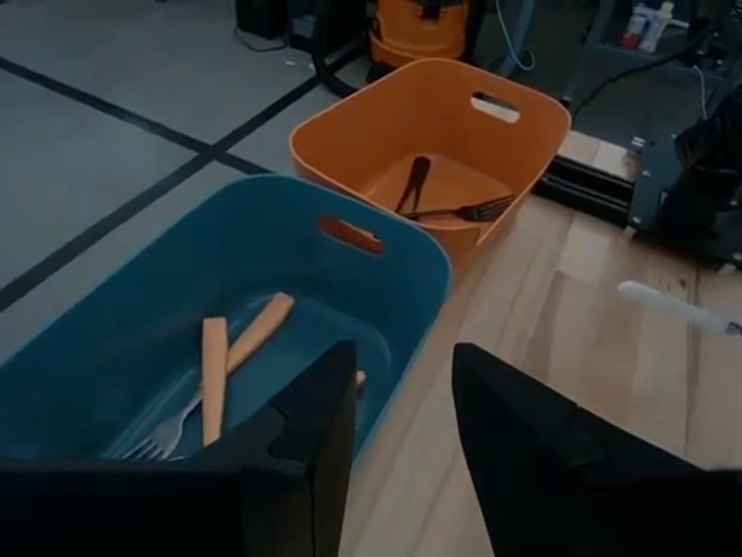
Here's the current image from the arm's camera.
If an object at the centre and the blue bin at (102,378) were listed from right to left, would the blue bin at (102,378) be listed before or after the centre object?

after

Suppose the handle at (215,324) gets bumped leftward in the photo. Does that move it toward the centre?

no

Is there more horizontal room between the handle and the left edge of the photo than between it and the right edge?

no

